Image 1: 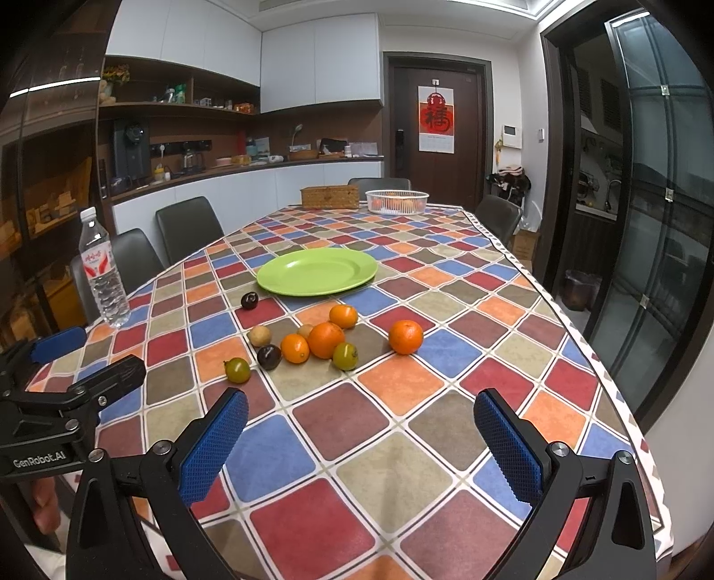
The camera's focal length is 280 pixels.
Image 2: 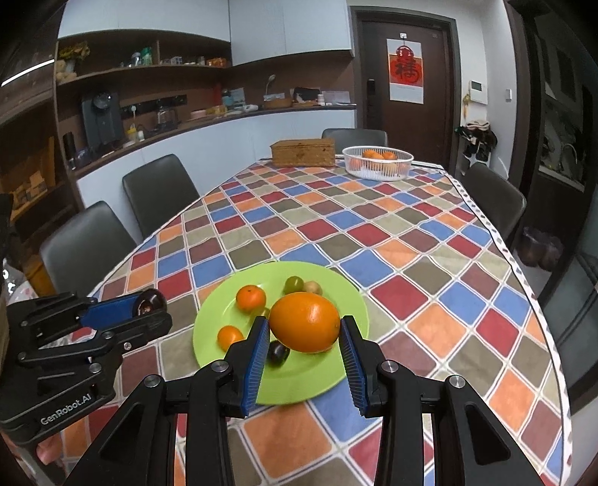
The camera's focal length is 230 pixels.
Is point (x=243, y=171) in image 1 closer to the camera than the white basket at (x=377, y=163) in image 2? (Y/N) N
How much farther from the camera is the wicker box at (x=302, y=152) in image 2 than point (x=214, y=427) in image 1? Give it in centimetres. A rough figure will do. 80 cm
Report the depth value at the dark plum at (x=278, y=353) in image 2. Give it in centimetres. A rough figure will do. 23 cm
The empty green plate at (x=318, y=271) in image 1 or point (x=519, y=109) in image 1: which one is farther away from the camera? point (x=519, y=109) in image 1
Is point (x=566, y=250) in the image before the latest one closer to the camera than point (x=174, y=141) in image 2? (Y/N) N
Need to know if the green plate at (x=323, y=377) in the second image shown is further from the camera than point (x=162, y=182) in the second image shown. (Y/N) N
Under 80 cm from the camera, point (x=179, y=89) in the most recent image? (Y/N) N
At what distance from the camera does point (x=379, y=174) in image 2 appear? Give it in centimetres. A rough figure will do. 73 cm
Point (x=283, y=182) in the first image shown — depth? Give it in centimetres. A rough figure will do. 209 cm
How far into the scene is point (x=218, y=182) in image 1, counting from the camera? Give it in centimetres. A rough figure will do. 137 cm
